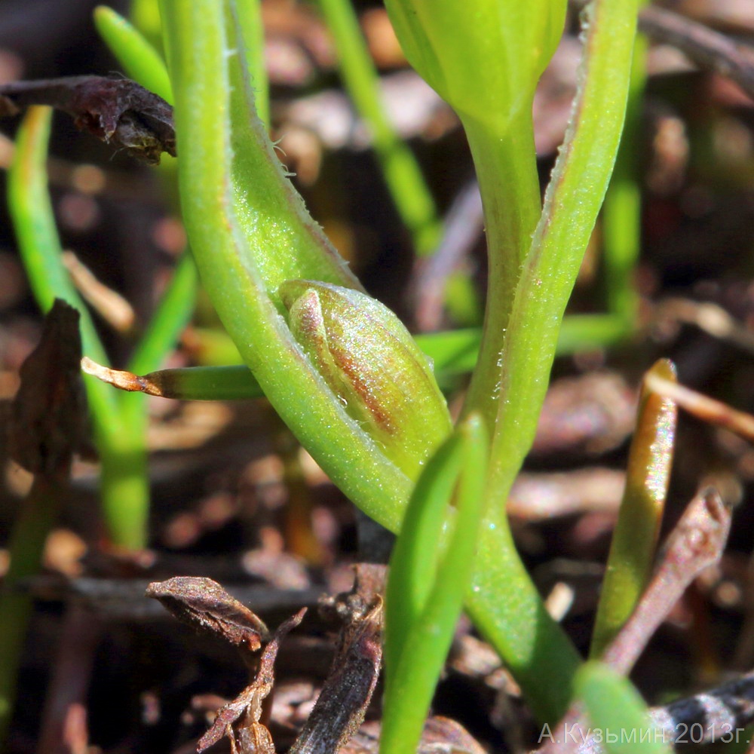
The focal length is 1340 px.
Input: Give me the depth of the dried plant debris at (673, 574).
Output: 51 mm
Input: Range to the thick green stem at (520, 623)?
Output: 54 mm
